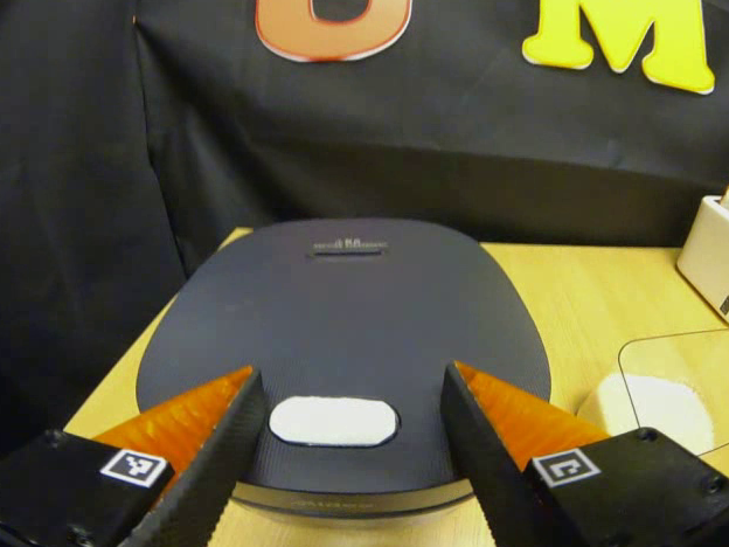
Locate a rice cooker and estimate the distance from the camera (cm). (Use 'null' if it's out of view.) (342, 324), 18.4 cm
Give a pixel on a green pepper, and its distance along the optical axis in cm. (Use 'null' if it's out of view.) null
